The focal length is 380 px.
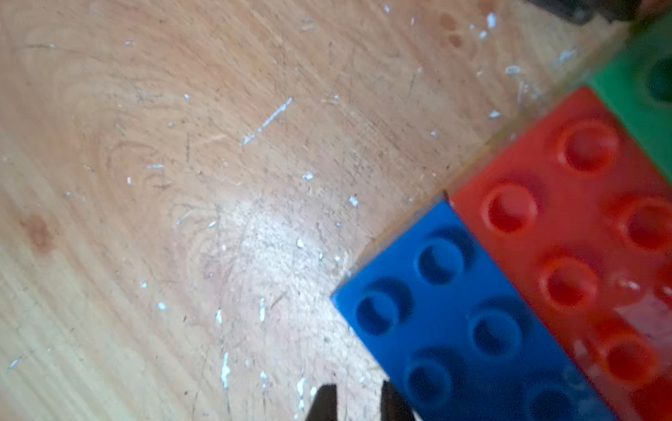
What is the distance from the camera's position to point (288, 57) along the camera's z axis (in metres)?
0.12

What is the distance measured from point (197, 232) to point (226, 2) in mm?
73

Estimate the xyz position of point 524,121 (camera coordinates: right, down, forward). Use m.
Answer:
(0.053, -0.024, 0.102)

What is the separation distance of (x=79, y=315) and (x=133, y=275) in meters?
0.03

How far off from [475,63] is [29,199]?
0.17 metres

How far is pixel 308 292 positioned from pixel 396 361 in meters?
0.04

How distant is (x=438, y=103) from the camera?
10.8 cm

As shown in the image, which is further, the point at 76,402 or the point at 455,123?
the point at 76,402

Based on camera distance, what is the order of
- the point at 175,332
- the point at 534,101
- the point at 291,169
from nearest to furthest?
the point at 534,101, the point at 291,169, the point at 175,332

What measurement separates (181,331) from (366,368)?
0.07 meters

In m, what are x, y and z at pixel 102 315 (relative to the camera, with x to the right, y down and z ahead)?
(-0.090, 0.037, 0.155)

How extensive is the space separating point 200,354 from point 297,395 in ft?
0.13

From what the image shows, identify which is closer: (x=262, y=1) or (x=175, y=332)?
(x=262, y=1)

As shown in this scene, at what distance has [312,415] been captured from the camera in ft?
0.28

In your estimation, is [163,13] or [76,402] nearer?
[163,13]

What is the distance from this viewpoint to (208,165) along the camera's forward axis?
0.434 ft

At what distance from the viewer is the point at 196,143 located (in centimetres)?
13.2

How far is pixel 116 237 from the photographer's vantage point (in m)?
0.15

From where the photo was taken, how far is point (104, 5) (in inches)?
5.30

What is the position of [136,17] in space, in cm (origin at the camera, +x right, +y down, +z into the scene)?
(-6.8, -6.2, 13.2)

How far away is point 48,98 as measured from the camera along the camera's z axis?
0.483 ft

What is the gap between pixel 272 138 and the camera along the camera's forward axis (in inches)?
4.88

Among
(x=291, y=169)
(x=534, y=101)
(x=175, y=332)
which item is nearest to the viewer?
(x=534, y=101)
